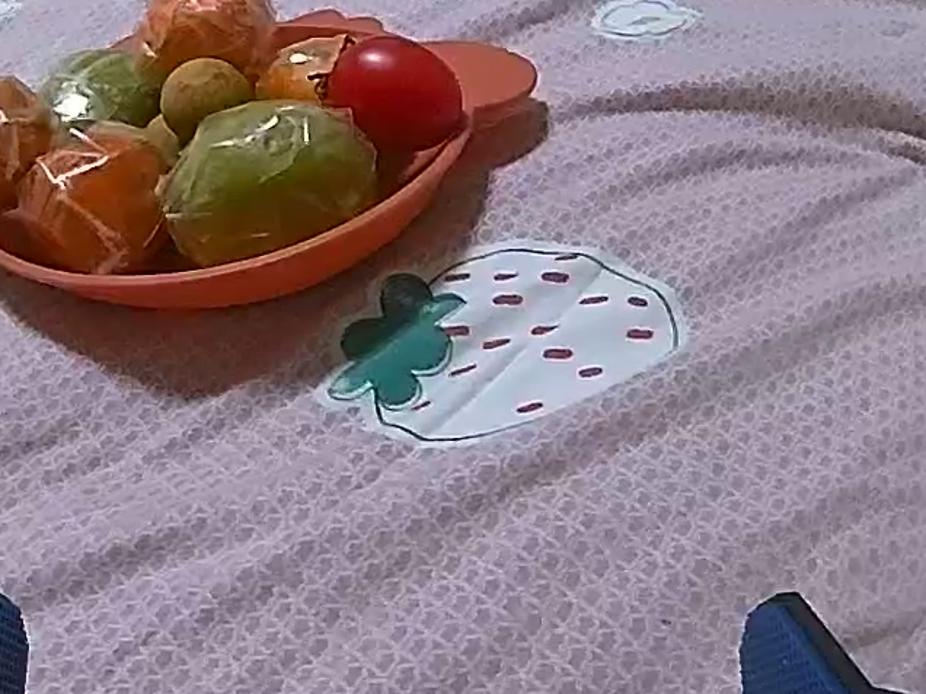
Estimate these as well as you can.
Does the tomato seen at [395, 89] measure wider than 8 centimeters? True or false?
False.

The location of the tomato seen at [395, 89]: how do I move the orange plate seen at [492, 76] there, using the camera's left/right, up/down and forward/back? In cm, please. A rough figure will do.
3 to the left / 1 down / 3 back

